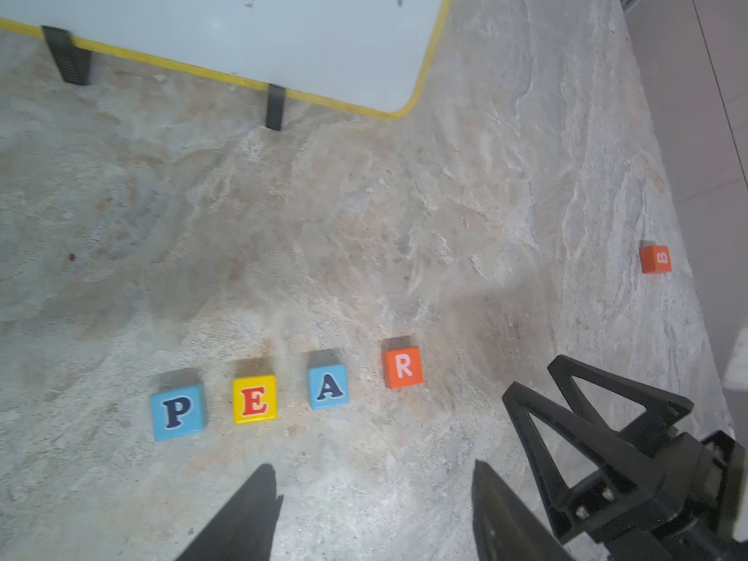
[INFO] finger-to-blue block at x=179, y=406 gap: 16.8 centimeters
